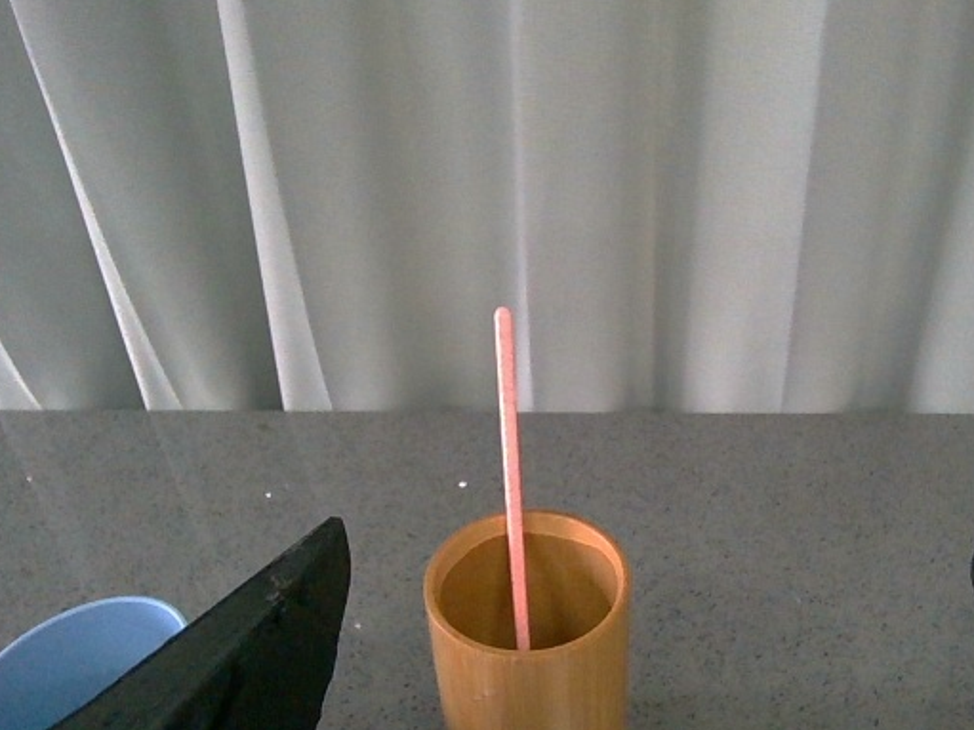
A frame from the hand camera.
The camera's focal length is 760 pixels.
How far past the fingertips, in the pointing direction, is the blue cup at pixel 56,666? about 0.135 m
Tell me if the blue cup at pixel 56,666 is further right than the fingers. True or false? false
